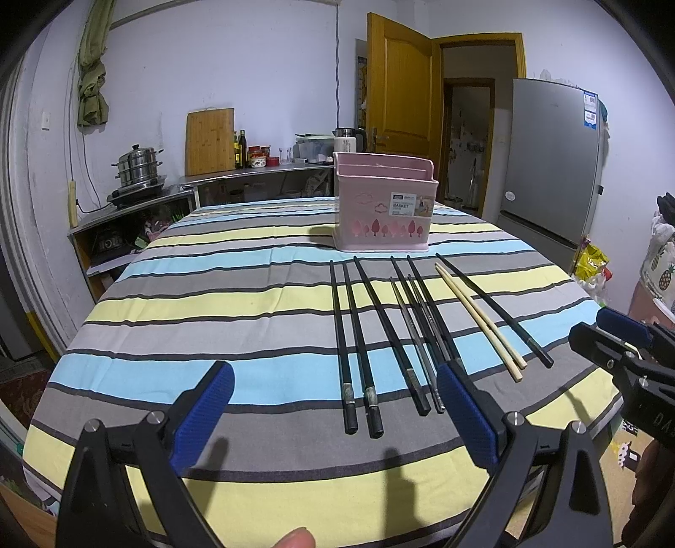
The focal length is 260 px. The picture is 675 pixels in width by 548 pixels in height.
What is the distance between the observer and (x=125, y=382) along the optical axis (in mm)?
157

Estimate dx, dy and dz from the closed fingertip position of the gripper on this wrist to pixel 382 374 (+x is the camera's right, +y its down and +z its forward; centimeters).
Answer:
(3.7, 2.9, 5.5)

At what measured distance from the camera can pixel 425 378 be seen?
18.0cm

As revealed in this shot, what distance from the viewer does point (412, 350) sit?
0.677ft

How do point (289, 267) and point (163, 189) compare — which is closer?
point (289, 267)

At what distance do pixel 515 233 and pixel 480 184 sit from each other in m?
2.952

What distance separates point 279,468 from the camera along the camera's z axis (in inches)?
4.78

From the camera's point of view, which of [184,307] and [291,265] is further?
[291,265]

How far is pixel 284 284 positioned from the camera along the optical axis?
28.8cm

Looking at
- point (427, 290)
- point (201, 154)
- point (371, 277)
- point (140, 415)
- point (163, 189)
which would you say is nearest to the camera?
point (140, 415)

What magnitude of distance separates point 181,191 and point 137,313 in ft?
3.522

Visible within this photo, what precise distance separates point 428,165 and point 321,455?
1.294 feet

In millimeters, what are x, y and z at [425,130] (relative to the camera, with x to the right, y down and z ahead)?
(743, -1287, 1723)

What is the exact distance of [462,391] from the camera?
3.23 inches

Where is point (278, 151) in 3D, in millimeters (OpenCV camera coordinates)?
(-387, -961, 1590)

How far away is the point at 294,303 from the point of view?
25.9cm

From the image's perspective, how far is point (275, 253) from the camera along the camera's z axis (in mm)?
353

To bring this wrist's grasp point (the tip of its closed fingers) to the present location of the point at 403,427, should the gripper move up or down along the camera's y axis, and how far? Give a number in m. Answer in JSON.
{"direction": "down", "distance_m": 0.054}

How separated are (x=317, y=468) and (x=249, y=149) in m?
1.764

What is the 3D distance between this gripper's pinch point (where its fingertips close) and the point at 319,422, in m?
0.054

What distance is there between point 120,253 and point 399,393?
1.463 metres

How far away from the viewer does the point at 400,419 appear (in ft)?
0.496

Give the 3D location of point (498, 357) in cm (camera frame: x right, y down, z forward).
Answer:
(14.8, 6.1, 19.4)

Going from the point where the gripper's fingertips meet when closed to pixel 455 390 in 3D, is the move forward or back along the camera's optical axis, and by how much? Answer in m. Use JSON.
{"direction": "back", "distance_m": 0.044}

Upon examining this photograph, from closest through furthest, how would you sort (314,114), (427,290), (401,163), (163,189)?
(427,290)
(401,163)
(163,189)
(314,114)

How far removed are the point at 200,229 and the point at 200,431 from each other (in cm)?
46.2

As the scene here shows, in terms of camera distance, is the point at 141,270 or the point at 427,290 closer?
the point at 427,290
